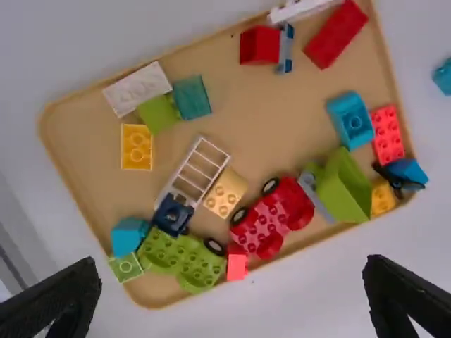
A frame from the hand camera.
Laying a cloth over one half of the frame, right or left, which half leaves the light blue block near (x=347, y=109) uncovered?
Left.
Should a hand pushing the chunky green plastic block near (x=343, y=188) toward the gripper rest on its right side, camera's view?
Yes.
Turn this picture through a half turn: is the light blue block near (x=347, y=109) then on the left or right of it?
Left.
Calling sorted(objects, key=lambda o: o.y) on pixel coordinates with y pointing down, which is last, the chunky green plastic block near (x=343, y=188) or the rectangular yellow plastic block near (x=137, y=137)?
The chunky green plastic block.
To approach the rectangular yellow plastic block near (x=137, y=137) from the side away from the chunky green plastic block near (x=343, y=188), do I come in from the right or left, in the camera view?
Left.
